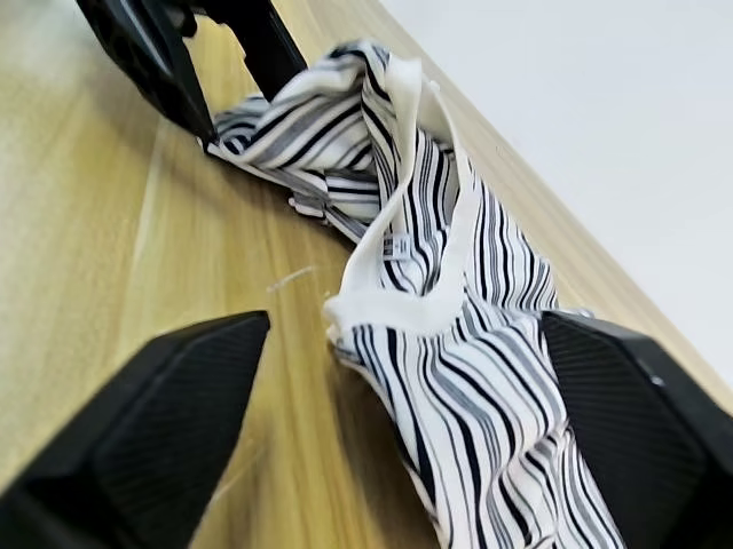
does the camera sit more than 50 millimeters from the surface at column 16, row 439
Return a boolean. True
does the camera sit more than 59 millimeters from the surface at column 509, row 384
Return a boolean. True
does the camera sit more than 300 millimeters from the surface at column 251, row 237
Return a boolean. False
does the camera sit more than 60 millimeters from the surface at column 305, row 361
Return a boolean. True
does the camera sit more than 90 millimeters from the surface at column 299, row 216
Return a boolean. True
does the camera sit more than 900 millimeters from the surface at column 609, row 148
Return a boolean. False
